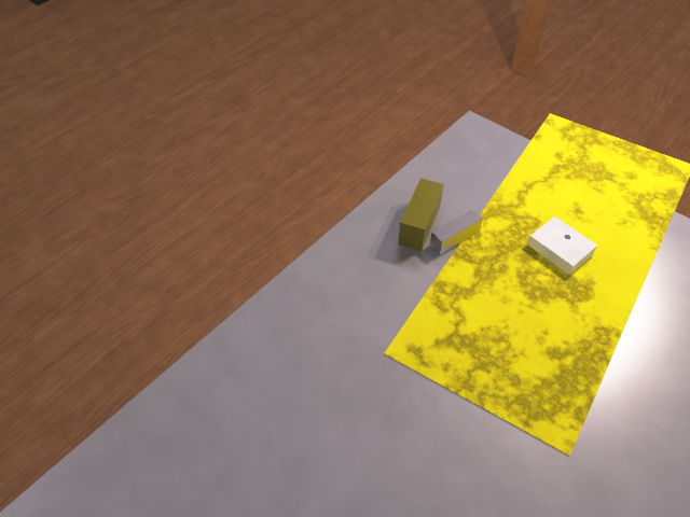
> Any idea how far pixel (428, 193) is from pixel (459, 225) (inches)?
2.9
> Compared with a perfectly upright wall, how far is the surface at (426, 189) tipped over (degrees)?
90
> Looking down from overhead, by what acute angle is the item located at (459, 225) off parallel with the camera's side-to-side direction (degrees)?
36
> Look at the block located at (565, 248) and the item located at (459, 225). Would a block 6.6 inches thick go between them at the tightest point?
no
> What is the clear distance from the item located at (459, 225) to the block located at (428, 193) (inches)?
0.3
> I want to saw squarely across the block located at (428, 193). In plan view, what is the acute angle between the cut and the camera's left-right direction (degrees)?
22
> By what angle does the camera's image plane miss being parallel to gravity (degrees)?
51
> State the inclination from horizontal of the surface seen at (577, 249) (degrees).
0
